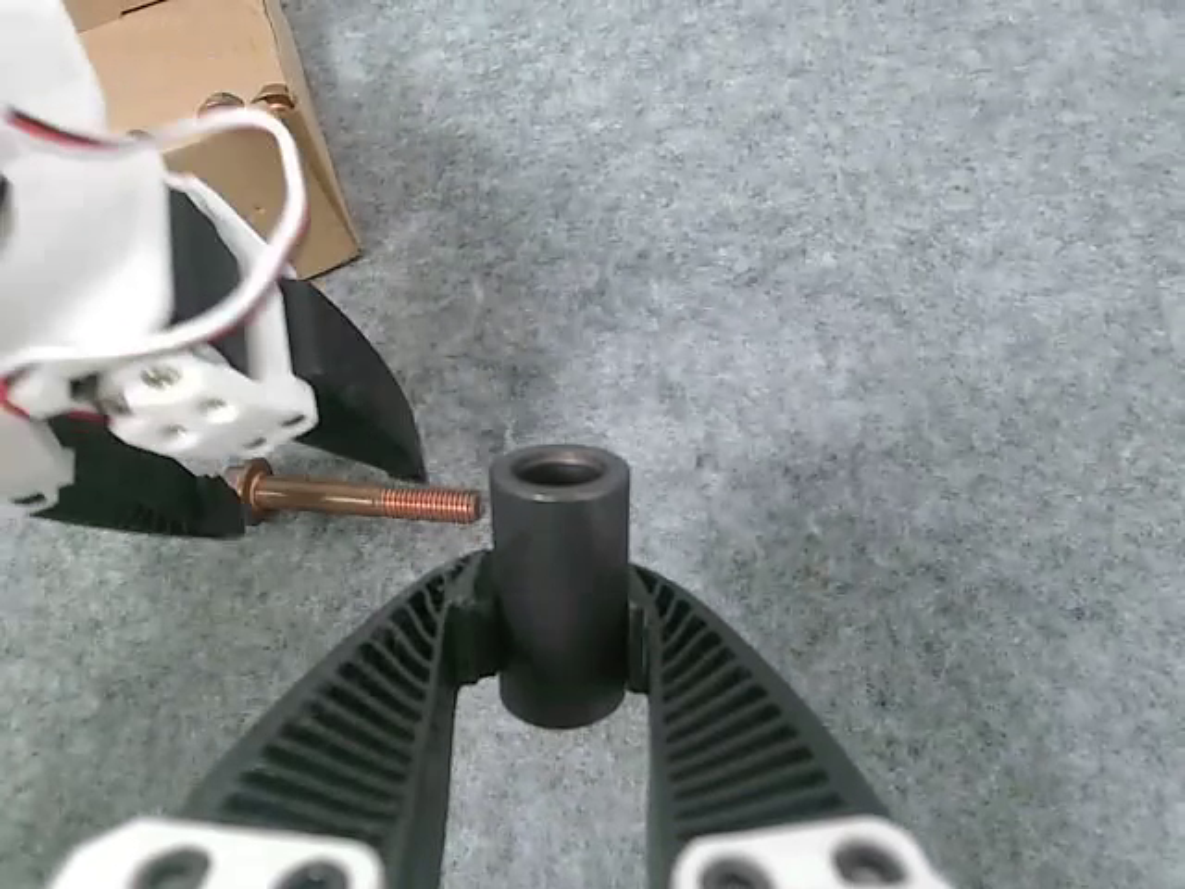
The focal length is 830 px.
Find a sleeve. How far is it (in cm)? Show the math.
Pixel: (561, 545)
Edge pixels: (560, 445), (560, 726)
Span in the image = 726 - 445 = 281 px
Real span ≈ 4.3 cm
Depth = focal length × real span / span in the image = 830 × 4.3 / 281 = 12.7 cm
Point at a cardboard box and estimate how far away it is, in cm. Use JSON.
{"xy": [204, 56], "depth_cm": 35.1}
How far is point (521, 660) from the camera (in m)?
0.124
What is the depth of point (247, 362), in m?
0.157
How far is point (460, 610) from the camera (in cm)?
11.6
